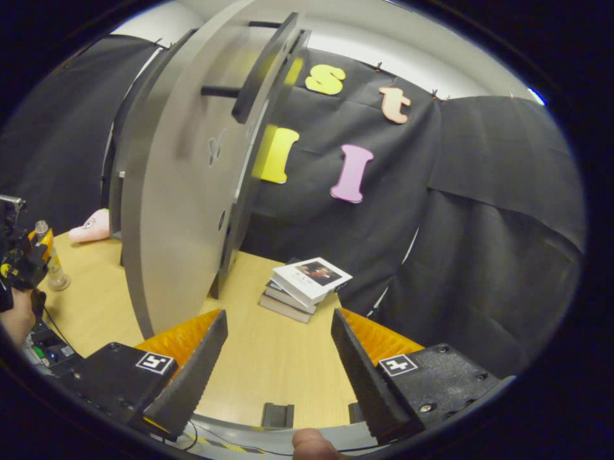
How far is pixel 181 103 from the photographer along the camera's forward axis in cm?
7.9

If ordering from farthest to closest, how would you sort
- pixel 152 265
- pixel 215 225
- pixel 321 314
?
pixel 321 314 → pixel 215 225 → pixel 152 265

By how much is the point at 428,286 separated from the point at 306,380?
805 millimetres

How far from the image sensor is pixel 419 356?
0.233ft

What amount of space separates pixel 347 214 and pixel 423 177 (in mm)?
478

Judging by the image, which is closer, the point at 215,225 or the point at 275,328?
the point at 215,225

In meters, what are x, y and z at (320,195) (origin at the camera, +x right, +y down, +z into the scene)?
(0.063, -0.181, 0.949)

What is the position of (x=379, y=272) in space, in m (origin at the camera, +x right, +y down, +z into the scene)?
(0.412, 0.255, 1.107)

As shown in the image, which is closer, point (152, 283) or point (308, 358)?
point (152, 283)

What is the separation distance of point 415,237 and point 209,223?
1059 mm

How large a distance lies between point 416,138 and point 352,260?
2.669ft

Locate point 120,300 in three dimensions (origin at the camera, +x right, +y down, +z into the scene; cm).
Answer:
(-44.1, 18.4, 32.6)

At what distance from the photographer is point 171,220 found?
0.422 feet

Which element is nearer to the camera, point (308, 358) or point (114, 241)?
point (308, 358)

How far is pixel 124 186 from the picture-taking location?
0.07 metres

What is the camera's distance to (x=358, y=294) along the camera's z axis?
3.771ft

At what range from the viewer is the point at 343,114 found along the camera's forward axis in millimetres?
845

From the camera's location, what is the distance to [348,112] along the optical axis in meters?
0.84

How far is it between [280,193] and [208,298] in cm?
59.4

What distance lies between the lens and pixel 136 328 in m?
0.29

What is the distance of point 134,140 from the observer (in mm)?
66

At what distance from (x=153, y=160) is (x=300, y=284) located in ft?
1.97

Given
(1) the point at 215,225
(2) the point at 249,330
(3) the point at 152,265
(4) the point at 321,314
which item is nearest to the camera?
(3) the point at 152,265
